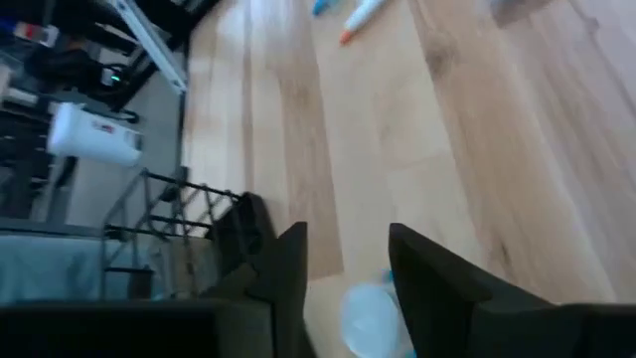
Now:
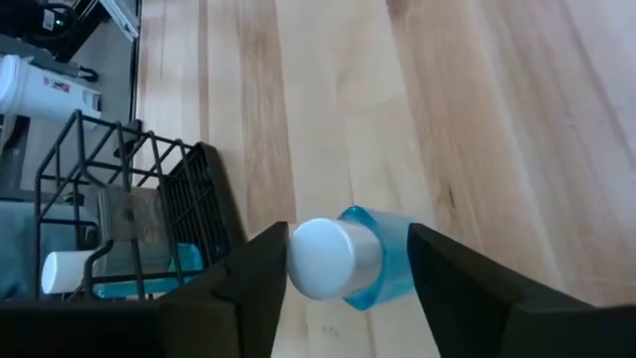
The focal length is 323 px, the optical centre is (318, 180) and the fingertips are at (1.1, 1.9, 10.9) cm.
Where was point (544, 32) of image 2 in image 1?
[594, 95]
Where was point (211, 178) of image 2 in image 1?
[257, 226]
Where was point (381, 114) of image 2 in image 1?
[426, 169]
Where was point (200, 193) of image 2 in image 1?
[247, 240]
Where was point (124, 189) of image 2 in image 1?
[184, 244]
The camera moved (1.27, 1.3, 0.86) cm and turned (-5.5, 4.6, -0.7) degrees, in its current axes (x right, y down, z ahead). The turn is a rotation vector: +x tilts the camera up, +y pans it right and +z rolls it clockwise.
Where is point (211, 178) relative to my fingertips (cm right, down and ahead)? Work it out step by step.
Match in image 1: (257, 226)
Lens distortion: small
Without the rotation = (257, 226) rotated by (5.5, -4.6, 0.7) degrees = (230, 194)
Parallax in x = 230 − 211 = 19 px
Pixels from centre = 230 − 318 = -88 px
Depth = (focal length × move right − pixels from centre × move ahead) ÷ parallax = (323 × 1.27 − (-88) × 0.86) ÷ 19 = (410.21 − (-75.68)) ÷ 19 = 485.89 ÷ 19 = 25.6 cm
Right of the camera = (x − centre x) × depth ÷ focal length = (211 − 318) × 25.6 ÷ 323 = -8.5 cm
Down from the camera = (y − centre y) × depth ÷ focal length = (178 − 180) × 25.6 ÷ 323 = -0.2 cm
From the fingertips = (right, down, depth) − fingertips = (-8.5, -0.2, 25.6) − (1.1, 1.9, 10.9) = (-9.6, -2.1, 14.7) cm
Would closing now pinch that exact spot? no
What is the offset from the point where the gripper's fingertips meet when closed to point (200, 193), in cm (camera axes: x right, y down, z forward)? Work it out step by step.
Match in image 1: (247, 240)
Lens distortion: small
Without the rotation = (247, 240) rotated by (5.5, -4.6, 0.7) degrees = (220, 208)
Parallax in x = 220 − 200 = 20 px
Pixels from centre = 220 − 318 = -98 px
Depth = (focal length × move right − pixels from centre × move ahead) ÷ parallax = (323 × 1.27 − (-98) × 0.86) ÷ 20 = (410.21 − (-84.28)) ÷ 20 = 494.49 ÷ 20 = 24.7 cm
Right of the camera = (x − centre x) × depth ÷ focal length = (200 − 318) × 24.7 ÷ 323 = -9.0 cm
Down from the camera = (y − centre y) × depth ÷ focal length = (193 − 180) × 24.7 ÷ 323 = 1.0 cm
From the fingertips = (right, down, depth) − fingertips = (-9.0, 1.0, 24.7) − (1.1, 1.9, 10.9) = (-10.1, -0.9, 13.8) cm
Would closing now pinch that exact spot? no
